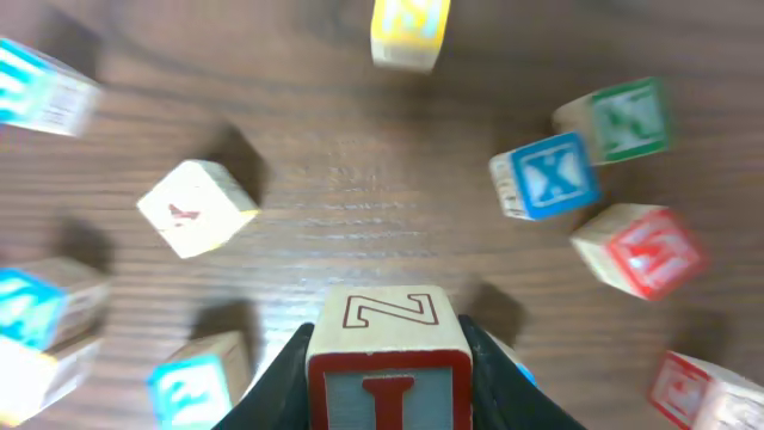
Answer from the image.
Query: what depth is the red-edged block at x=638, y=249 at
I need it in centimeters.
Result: 16.1 cm.
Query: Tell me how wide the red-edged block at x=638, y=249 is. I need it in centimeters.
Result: 4.3 cm.
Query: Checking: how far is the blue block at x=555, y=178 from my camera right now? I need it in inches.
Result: 6.3 in.
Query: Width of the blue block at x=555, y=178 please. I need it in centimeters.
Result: 3.1 cm.
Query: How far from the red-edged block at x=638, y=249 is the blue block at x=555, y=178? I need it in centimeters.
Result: 4.6 cm.
